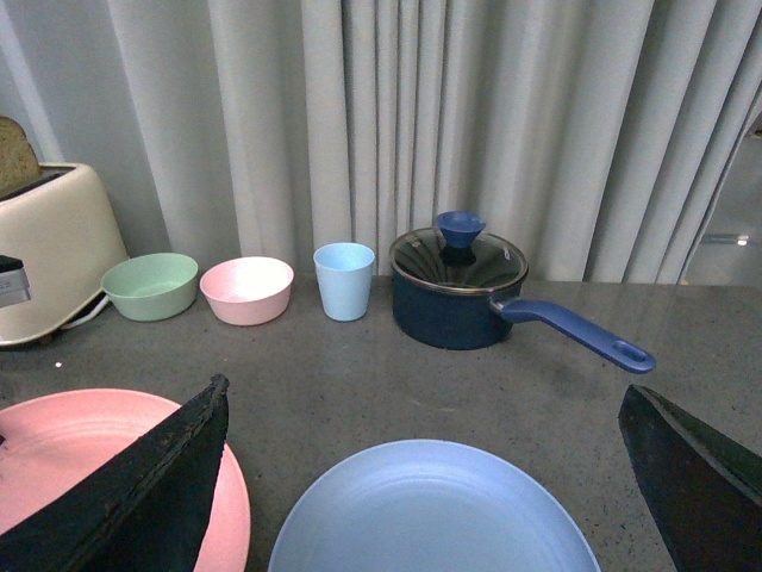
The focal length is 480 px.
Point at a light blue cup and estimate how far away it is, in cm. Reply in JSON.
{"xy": [345, 280], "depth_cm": 57.0}
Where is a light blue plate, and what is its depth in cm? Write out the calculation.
Position in the image: (436, 511)
Edges: (294, 505), (562, 505)
Apparent size = 562 − 294 = 268 px
Real size ≈ 19.7 cm
Depth = focal length × real size ÷ apparent size = 480 × 19.7 ÷ 268 = 35.3 cm
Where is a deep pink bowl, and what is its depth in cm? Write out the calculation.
Position in the image: (248, 290)
Edges: (201, 291), (291, 291)
Apparent size = 291 − 201 = 90 px
Real size ≈ 11.2 cm
Depth = focal length × real size ÷ apparent size = 480 × 11.2 ÷ 90 = 59.7 cm
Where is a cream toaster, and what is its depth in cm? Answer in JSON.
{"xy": [48, 250], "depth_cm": 54.5}
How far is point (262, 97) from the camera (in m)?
0.582
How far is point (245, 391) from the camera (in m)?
0.491
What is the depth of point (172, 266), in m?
0.669
